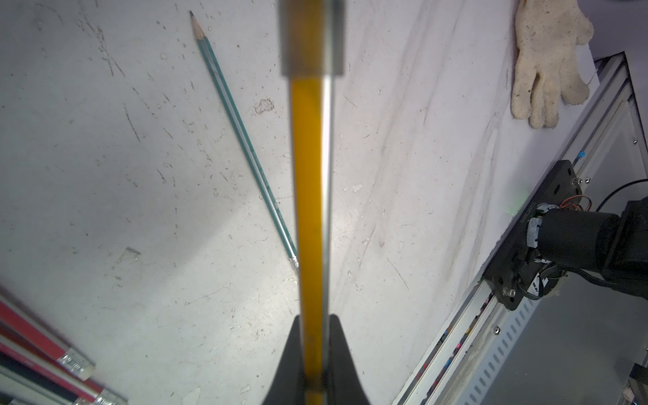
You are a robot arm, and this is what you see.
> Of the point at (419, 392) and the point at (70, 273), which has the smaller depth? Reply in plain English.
Of the point at (419, 392) and the point at (70, 273), nearest the camera position is the point at (70, 273).
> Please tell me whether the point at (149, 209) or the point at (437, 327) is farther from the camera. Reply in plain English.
Looking at the point at (149, 209) and the point at (437, 327), the one further back is the point at (437, 327).
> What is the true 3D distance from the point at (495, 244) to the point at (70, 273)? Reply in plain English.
The distance of the point at (495, 244) from the point at (70, 273) is about 392 mm.
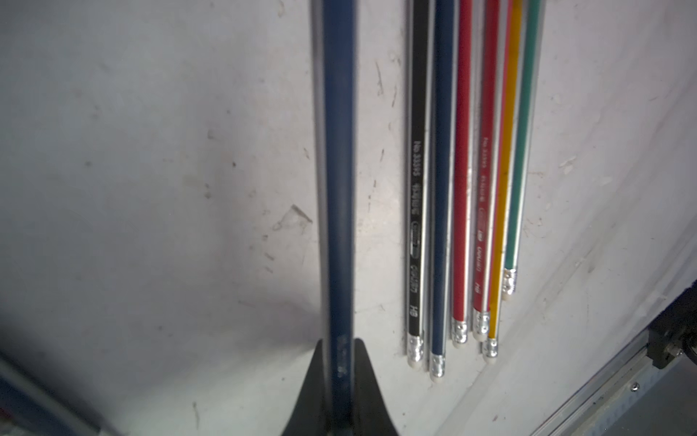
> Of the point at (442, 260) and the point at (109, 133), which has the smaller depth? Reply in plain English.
Of the point at (442, 260) and the point at (109, 133), nearest the camera position is the point at (109, 133).
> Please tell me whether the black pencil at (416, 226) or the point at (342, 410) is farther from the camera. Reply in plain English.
Looking at the black pencil at (416, 226) and the point at (342, 410), the one further back is the black pencil at (416, 226).
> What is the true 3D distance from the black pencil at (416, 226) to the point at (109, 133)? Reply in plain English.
The distance of the black pencil at (416, 226) from the point at (109, 133) is about 97 mm.
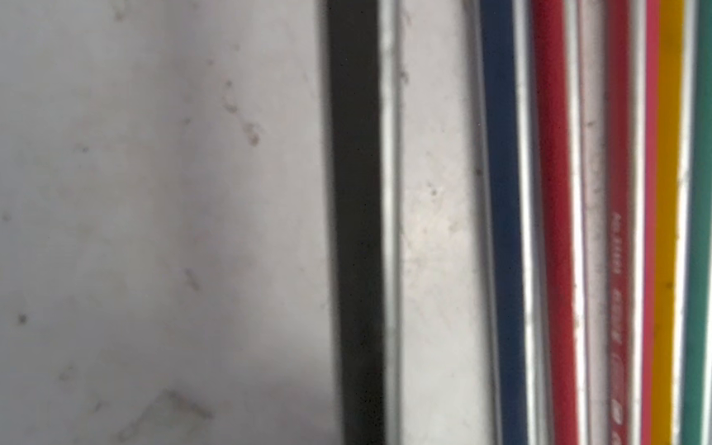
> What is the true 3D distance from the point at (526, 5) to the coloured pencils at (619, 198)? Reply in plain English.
The distance of the point at (526, 5) from the coloured pencils at (619, 198) is about 37 mm.
